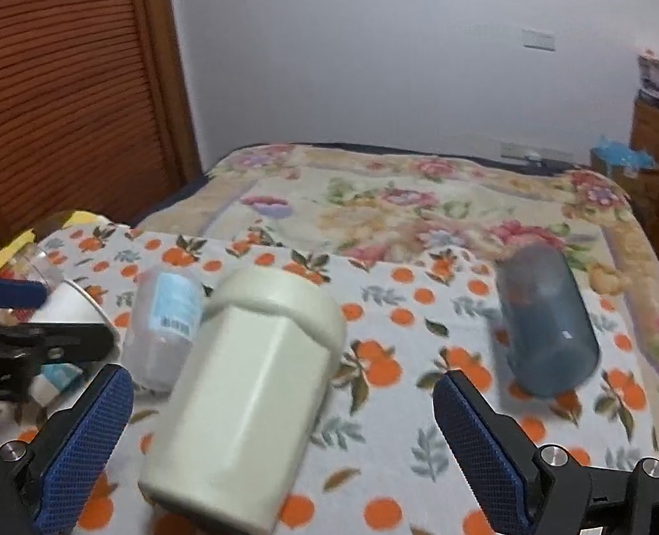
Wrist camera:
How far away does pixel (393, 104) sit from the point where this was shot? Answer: 191.9 cm
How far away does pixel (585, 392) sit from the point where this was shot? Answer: 23.8 cm
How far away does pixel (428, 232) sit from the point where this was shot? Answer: 92.0 cm
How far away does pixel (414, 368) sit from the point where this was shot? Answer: 27.2 cm
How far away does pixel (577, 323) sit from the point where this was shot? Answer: 21.4 cm
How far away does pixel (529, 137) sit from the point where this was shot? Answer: 182.1 cm
